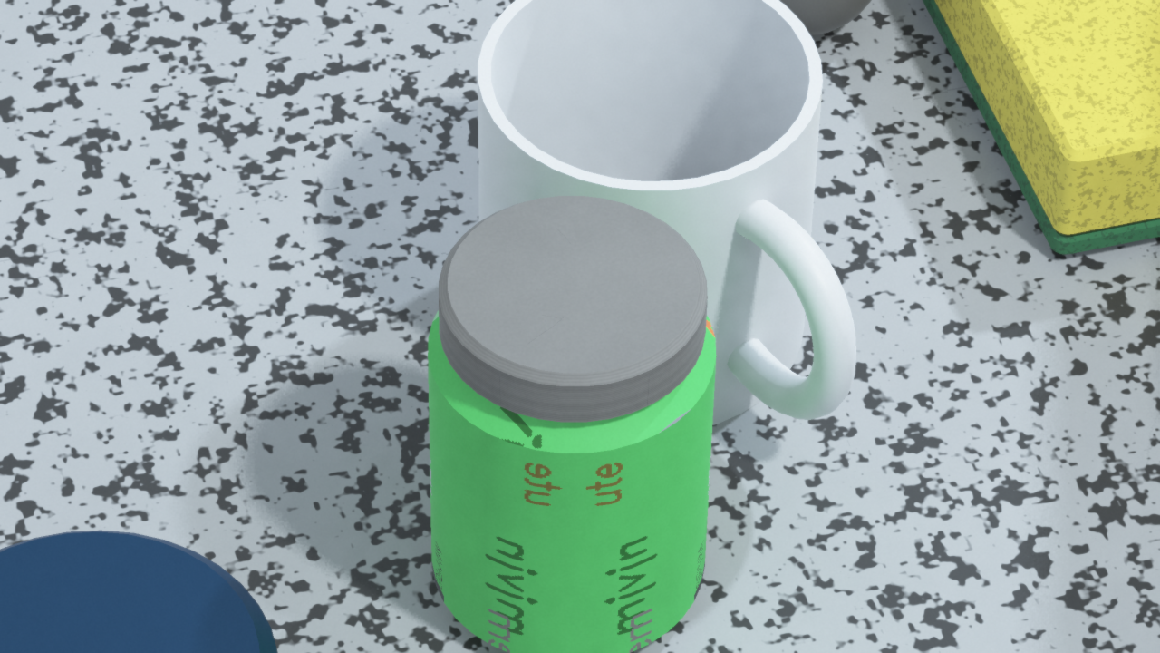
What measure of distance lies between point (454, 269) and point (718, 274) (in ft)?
0.284

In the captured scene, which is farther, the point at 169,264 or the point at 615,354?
the point at 169,264

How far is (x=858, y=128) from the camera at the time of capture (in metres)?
1.052

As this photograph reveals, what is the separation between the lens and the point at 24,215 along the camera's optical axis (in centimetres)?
102.5

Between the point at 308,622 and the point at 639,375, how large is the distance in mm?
120

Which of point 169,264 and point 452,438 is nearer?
point 452,438

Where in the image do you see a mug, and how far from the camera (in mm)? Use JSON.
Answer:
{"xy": [677, 124], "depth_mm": 1006}

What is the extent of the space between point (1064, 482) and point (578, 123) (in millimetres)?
149

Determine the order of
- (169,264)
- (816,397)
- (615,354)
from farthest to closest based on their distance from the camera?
1. (169,264)
2. (816,397)
3. (615,354)

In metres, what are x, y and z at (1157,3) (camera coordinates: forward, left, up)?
(1.030, -0.146, 0.082)

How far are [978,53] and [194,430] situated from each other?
8.95 inches

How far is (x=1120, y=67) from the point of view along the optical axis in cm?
101.3

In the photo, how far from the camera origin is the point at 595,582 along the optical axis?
2.947 feet

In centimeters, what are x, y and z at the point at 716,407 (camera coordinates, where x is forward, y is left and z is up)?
(97.3, -3.3, -1.9)

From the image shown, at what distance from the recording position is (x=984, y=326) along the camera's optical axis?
100.2 centimetres

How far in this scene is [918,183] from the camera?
3.404 ft

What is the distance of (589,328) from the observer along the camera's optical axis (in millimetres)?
865

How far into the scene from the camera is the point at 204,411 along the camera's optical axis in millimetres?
979
